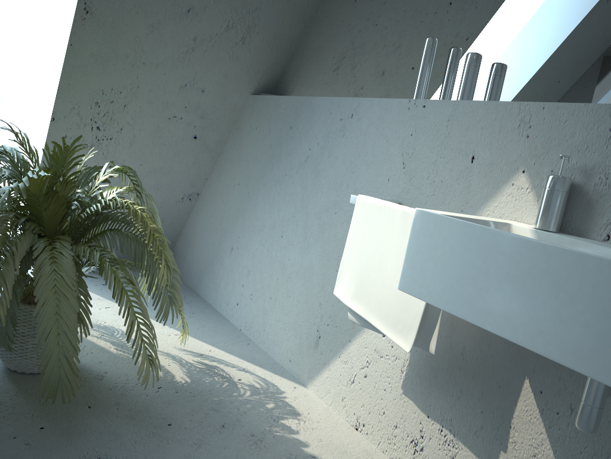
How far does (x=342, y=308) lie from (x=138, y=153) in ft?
5.12

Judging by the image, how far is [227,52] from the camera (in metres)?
2.65

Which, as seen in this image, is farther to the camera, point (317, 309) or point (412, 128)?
point (317, 309)

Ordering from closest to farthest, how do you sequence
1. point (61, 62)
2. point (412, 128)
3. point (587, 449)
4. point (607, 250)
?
1. point (607, 250)
2. point (587, 449)
3. point (412, 128)
4. point (61, 62)

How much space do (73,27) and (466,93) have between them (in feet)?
5.60

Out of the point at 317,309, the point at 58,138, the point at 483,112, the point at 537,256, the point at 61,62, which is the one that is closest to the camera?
the point at 537,256

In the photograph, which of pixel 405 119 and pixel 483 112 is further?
pixel 405 119

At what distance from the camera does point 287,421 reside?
76.8 inches

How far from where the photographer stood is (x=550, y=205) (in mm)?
1337

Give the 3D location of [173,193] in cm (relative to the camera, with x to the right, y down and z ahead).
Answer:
(-82, -22, 329)

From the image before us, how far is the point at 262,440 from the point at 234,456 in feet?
0.47

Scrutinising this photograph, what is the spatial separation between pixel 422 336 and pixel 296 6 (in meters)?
1.79

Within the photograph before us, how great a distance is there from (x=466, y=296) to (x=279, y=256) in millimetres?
1478

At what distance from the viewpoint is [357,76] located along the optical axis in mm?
2325

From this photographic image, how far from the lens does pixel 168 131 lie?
2.91 metres

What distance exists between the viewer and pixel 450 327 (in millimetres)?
1649

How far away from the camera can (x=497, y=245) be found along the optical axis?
1068 millimetres

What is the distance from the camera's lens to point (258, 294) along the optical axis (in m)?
2.67

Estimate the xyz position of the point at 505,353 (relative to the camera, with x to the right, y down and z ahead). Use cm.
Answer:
(56, 35, 148)

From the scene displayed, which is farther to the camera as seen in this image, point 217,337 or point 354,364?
point 217,337

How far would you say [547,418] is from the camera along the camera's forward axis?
1.37 meters

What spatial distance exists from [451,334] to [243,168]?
163cm

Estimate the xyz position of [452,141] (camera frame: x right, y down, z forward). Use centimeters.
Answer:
(47, -28, 170)
